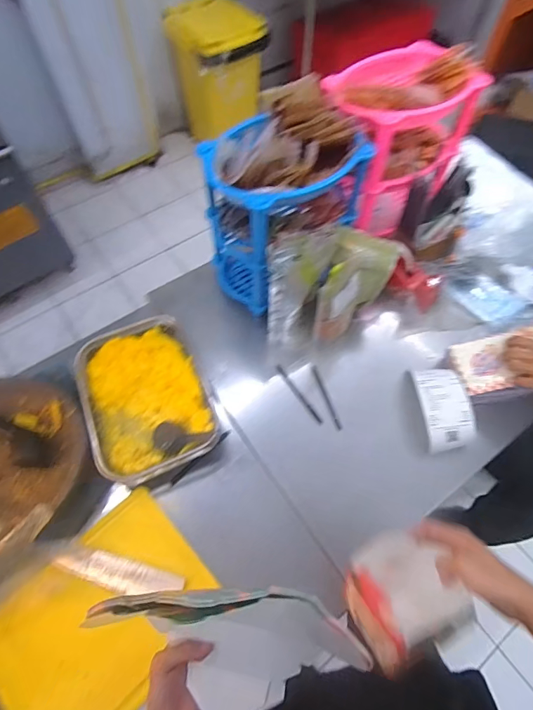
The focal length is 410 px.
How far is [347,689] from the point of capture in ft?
1.548

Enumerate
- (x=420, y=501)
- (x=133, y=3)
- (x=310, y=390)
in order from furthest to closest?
(x=133, y=3) > (x=310, y=390) > (x=420, y=501)

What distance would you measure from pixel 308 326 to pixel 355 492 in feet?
1.127

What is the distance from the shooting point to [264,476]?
2.374ft

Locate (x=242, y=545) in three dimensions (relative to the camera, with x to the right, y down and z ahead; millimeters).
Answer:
(-38, 304, 656)

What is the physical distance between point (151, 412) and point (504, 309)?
2.480 ft

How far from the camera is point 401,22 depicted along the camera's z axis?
2.092 metres

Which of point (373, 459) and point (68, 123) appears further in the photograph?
point (68, 123)

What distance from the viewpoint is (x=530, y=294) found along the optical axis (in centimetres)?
88.5

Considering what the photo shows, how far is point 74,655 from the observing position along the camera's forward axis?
1.929 feet

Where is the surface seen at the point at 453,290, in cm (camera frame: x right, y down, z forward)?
(41.3, -14.2, 89.2)

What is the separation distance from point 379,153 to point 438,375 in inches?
16.32

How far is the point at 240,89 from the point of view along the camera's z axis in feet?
6.267

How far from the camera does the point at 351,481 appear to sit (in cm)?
72.5

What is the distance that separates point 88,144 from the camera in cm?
203.0

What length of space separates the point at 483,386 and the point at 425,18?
7.828 ft

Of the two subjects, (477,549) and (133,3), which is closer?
(477,549)

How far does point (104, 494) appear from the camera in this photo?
2.304ft

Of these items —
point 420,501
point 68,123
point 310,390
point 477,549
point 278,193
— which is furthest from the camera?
point 68,123

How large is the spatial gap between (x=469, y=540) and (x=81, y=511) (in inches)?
22.35

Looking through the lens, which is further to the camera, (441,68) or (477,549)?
(441,68)

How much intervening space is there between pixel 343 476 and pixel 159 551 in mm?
337

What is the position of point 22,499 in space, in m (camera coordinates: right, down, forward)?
(-0.382, 0.227, 0.649)
